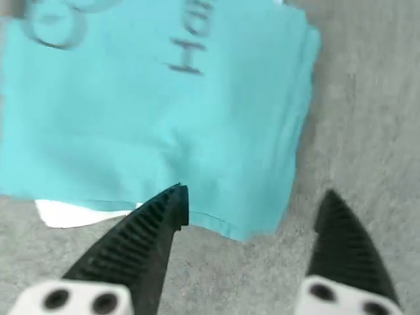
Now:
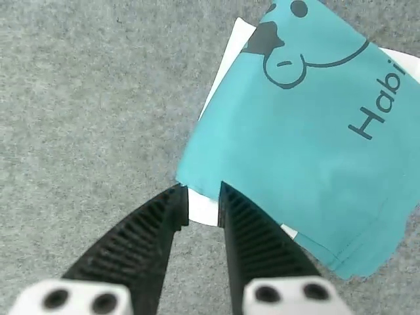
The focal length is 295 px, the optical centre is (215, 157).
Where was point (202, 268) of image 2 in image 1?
hidden
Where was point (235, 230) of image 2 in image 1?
on the gripper
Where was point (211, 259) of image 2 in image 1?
hidden
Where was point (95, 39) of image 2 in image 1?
out of view
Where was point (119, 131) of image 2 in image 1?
out of view
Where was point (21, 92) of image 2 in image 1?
out of view
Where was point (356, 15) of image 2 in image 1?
out of view
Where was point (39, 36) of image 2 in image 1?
out of view
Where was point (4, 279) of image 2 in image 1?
out of view
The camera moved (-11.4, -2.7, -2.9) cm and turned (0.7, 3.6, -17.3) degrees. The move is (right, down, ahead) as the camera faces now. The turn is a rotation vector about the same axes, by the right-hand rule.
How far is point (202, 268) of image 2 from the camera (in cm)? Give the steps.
Same point in image 1: hidden, so can't triangulate
Depth ≈ 25.7 cm
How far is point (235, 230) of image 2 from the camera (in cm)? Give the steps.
Same point in image 1: it moves with the camera, so can't triangulate
Depth ≈ 10.6 cm
